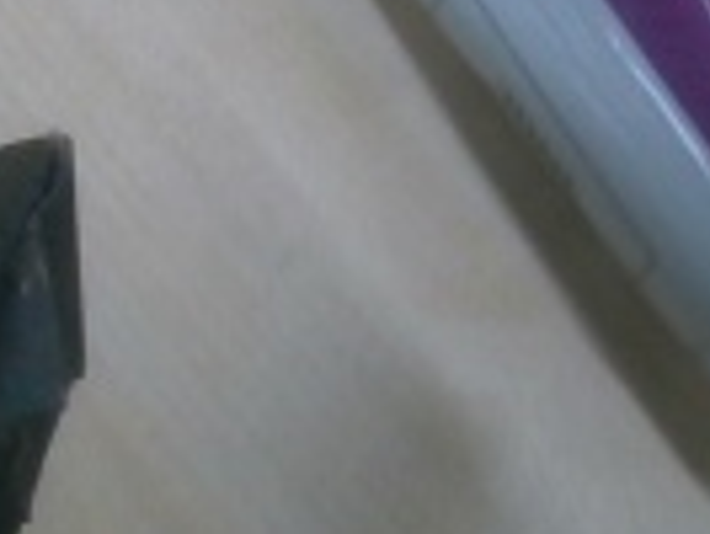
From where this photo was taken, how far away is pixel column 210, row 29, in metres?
0.160
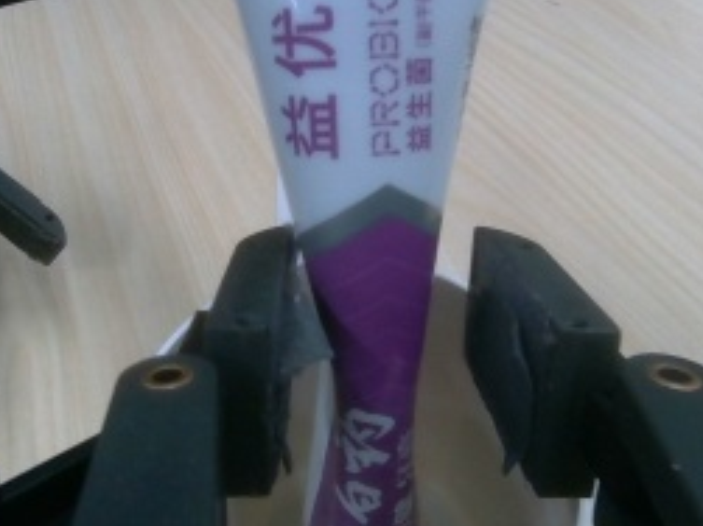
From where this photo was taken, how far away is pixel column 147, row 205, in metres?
0.271
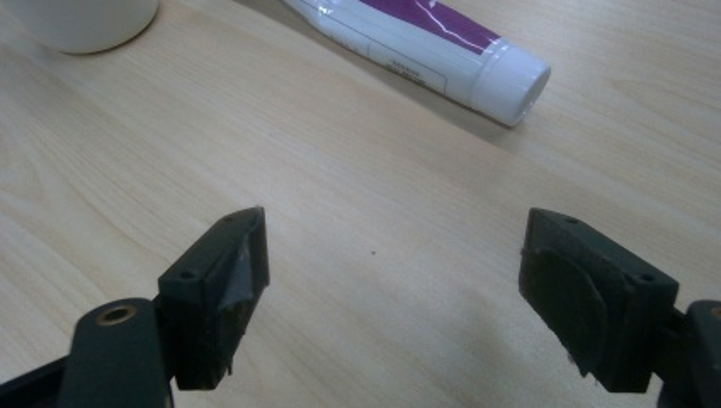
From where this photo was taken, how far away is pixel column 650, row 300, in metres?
0.063
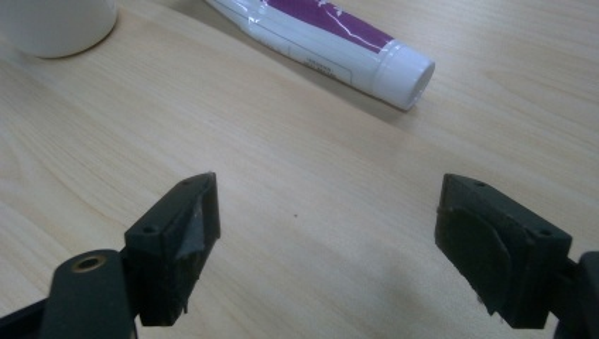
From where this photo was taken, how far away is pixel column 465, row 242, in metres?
0.083
